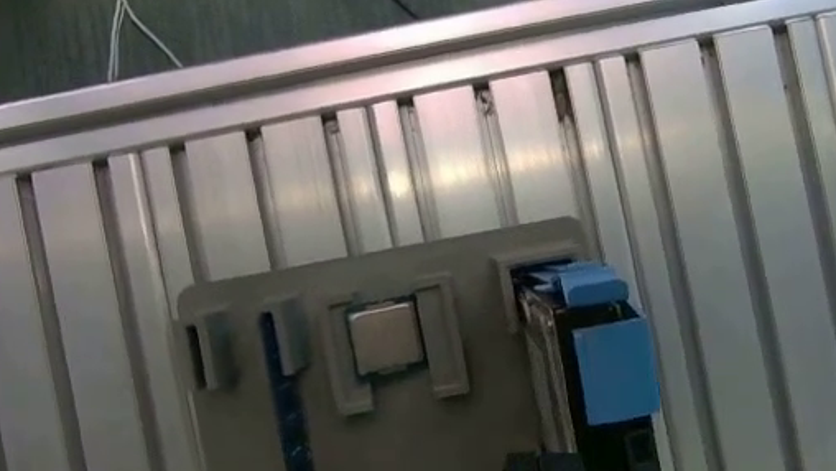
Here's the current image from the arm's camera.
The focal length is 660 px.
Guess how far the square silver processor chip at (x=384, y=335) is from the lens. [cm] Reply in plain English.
The estimated depth of the square silver processor chip at (x=384, y=335) from the camera is 31.5 cm.
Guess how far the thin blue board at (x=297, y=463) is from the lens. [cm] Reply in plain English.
The estimated depth of the thin blue board at (x=297, y=463) from the camera is 30.5 cm.
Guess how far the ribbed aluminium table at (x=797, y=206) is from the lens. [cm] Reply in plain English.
The estimated depth of the ribbed aluminium table at (x=797, y=206) from the camera is 33.8 cm.
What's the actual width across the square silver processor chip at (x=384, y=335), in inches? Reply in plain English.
The width of the square silver processor chip at (x=384, y=335) is 1.3 in.
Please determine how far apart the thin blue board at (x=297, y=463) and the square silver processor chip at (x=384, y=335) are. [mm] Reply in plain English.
The straight-line distance between the thin blue board at (x=297, y=463) and the square silver processor chip at (x=384, y=335) is 72 mm.
